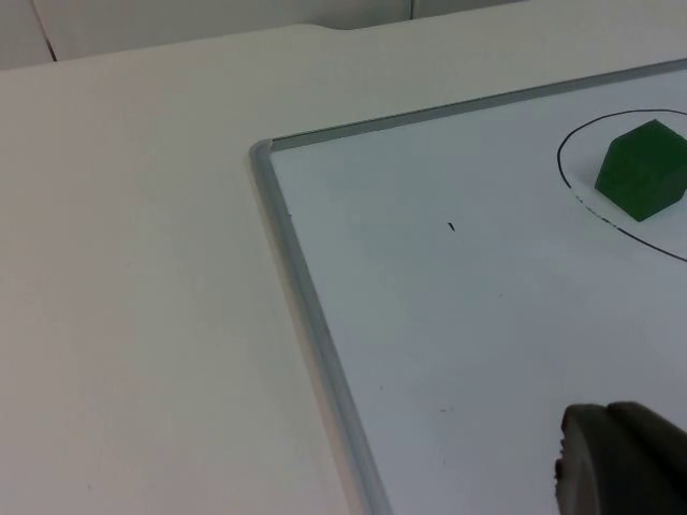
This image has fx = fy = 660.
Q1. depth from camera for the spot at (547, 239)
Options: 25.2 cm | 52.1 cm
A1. 52.1 cm

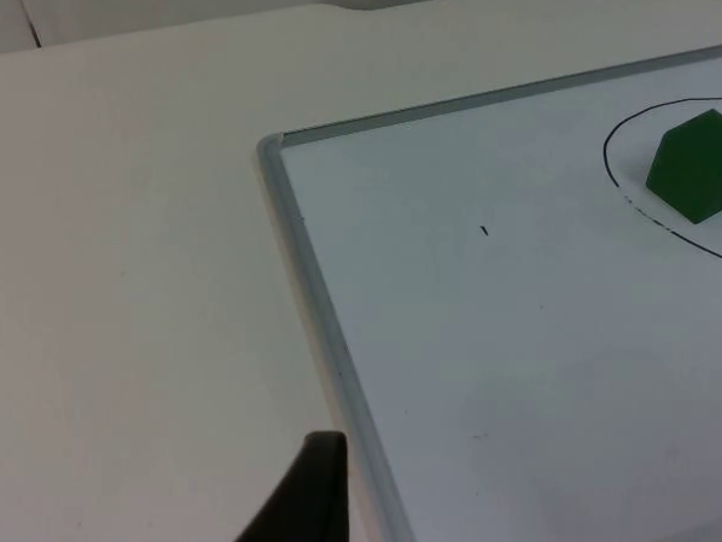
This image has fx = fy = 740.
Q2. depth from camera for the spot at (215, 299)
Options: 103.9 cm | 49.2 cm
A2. 49.2 cm

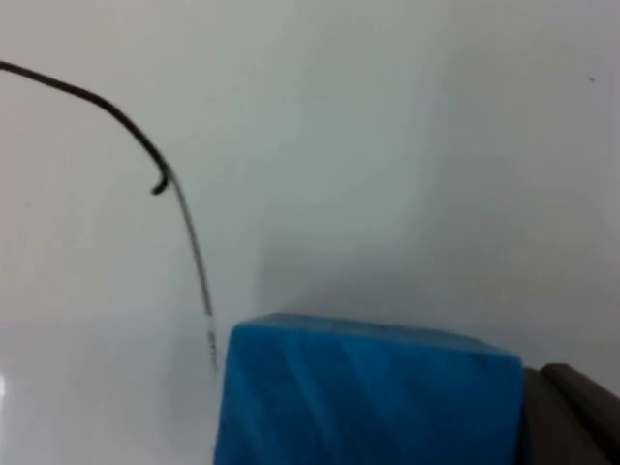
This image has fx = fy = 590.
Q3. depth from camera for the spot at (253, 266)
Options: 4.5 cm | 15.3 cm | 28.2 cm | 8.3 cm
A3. 15.3 cm

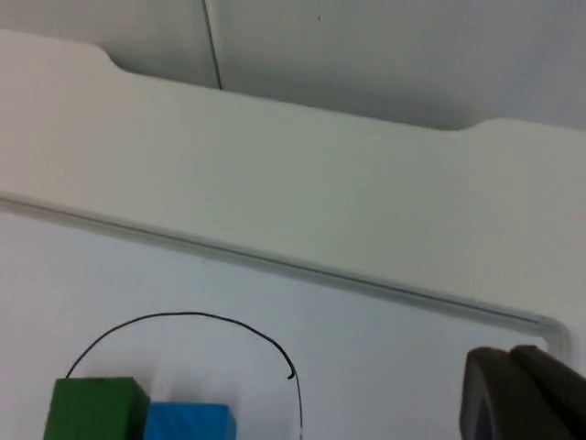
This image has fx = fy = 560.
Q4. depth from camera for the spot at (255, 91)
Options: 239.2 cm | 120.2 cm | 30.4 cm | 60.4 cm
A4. 60.4 cm

